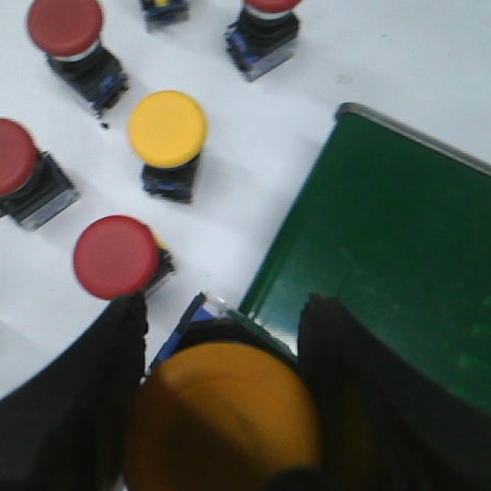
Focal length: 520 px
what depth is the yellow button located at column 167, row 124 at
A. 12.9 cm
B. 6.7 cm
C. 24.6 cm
C.
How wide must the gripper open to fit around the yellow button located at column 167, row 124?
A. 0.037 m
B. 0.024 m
A.
